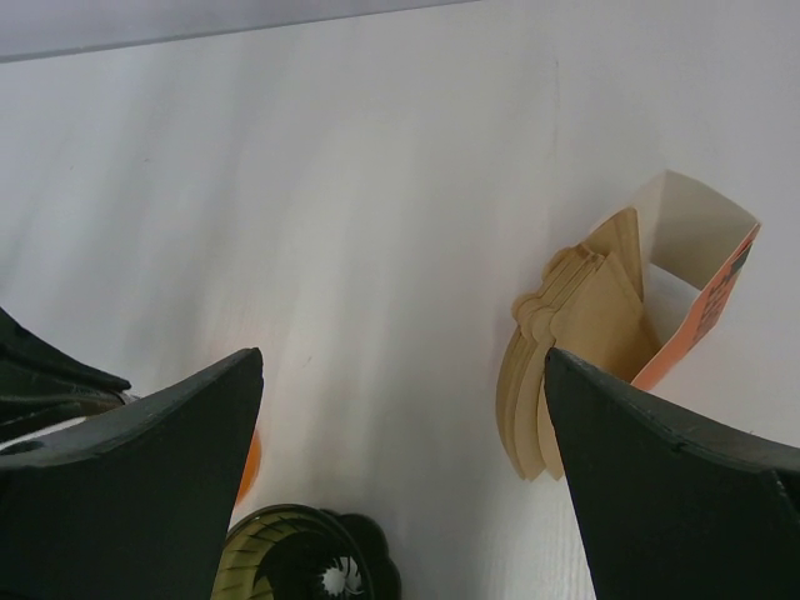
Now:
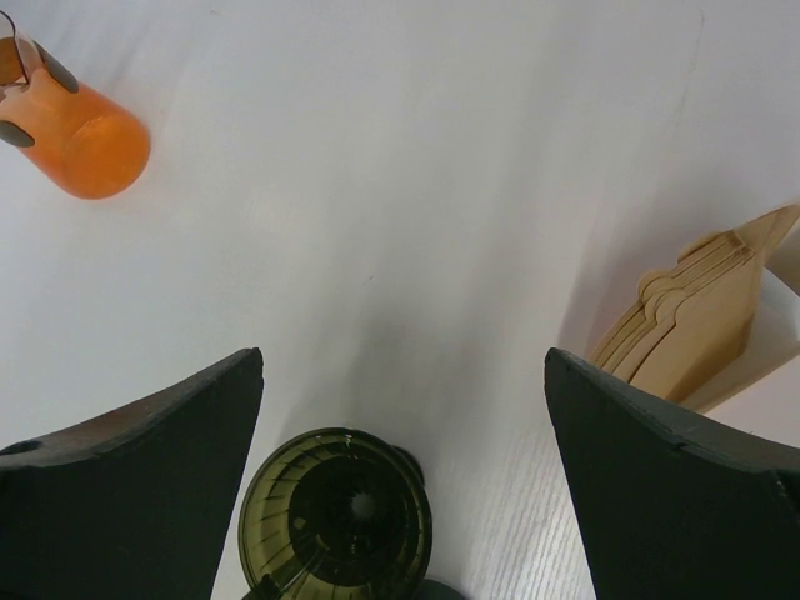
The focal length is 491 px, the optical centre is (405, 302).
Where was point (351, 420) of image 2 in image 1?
[309, 494]
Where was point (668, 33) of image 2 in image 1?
[528, 81]
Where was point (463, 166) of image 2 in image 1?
[373, 239]
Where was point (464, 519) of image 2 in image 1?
[431, 573]
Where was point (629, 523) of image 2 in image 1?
on the gripper
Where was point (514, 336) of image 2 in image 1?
[445, 383]
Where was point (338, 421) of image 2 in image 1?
[296, 497]
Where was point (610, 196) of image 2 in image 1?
[507, 234]
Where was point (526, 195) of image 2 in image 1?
[433, 251]
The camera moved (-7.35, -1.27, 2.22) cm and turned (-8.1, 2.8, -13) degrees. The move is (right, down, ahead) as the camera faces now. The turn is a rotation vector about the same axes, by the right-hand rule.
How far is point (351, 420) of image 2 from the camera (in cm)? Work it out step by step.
In image 1: (309, 494)
Lens distortion: small
With the camera's turn undone = (309, 494) rotated by (8.1, -2.8, 13) degrees = (256, 392)
Shift in x = 256 - 351 = -95 px
Pixels from centre = 256 - 405 = -149 px
Depth = (focal length * move right - pixels from centre * move ahead) / shift = (491 * (-7.35) - (-149) * 2.22) / (-95) = (-3608.85 - (-330.78)) / (-95) = -3278.07 / (-95) = 34.5 cm
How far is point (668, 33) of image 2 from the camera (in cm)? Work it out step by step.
In image 1: (528, 81)
Lens distortion: small
With the camera's turn undone = (528, 81) rotated by (8.1, -2.8, 13) degrees = (568, 30)
Shift in x = 568 - 668 = -100 px
Pixels from centre = 568 - 405 = 163 px
Depth = (focal length * move right - pixels from centre * move ahead) / shift = (491 * (-7.35) - 163 * 2.22) / (-100) = (-3608.85 - 361.86) / (-100) = -3970.71 / (-100) = 39.7 cm
